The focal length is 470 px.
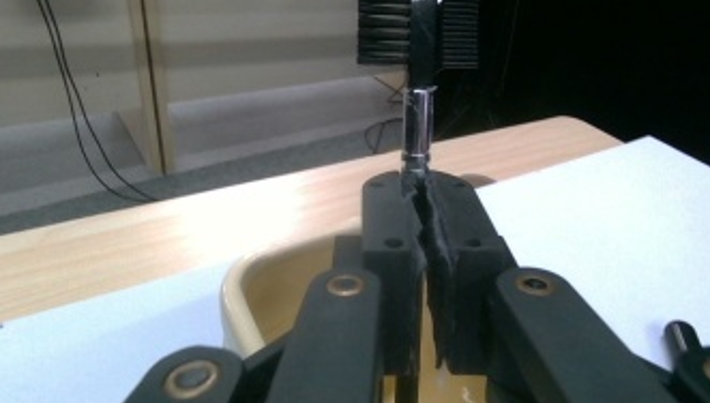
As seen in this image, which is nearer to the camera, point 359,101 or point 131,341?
point 131,341

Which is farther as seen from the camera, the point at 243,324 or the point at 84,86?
the point at 84,86

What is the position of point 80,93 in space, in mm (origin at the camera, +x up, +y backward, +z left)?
(273, -1176, 690)

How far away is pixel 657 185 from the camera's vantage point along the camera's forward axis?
0.43 meters

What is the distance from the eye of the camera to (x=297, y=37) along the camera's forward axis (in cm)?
145.1

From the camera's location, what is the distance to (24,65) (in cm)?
107.0

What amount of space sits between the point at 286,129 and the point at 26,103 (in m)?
0.80

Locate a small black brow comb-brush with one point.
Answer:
(421, 7)

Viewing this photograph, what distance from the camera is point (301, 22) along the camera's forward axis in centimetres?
142.5

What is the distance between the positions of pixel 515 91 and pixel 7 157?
4.692 feet

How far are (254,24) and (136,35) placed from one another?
0.33m

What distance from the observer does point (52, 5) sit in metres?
1.04

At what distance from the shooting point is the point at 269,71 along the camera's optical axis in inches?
57.72

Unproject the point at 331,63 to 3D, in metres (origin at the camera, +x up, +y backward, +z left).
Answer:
(0.474, -1.577, 0.080)

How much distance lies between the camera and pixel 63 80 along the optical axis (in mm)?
1129

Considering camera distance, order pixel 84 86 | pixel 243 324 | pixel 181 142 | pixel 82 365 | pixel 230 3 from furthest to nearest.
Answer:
pixel 181 142
pixel 230 3
pixel 84 86
pixel 82 365
pixel 243 324

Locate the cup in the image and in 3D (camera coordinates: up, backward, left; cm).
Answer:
[245, 296], at (-2.6, -12.9, 3.0)

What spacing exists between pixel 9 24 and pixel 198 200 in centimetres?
98.9

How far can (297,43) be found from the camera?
4.804 feet
